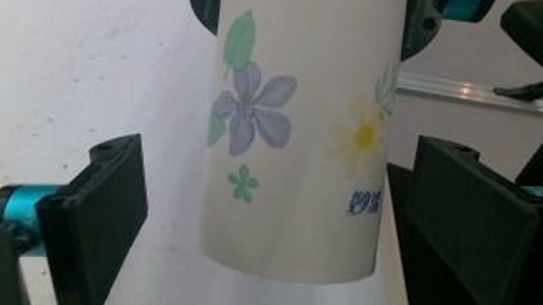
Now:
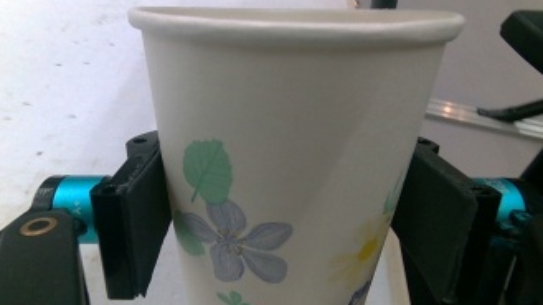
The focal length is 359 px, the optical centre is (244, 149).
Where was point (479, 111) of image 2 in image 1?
[496, 90]
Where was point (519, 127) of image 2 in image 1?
[538, 105]
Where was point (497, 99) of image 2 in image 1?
[514, 79]
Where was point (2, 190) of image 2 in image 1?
hidden
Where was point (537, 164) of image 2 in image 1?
out of view
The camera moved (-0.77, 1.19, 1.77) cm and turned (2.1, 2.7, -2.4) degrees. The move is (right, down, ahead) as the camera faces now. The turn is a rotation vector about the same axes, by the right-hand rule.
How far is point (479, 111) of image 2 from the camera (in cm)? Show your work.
Match in image 1: (496, 90)
Lens distortion: small
Corrected for the turn = (496, 90) rotated by (-2.1, -2.7, 2.4) degrees = (472, 115)
Parallax in x = 472 - 479 = -7 px, too small to triangulate
Depth by eye ~ 110.6 cm
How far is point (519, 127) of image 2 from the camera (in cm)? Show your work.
Match in image 1: (538, 105)
Lens distortion: small
Corrected for the turn = (538, 105) rotated by (-2.1, -2.7, 2.4) degrees = (511, 131)
Parallax in x = 511 - 519 = -8 px, too small to triangulate
Depth by eye ~ 108.3 cm
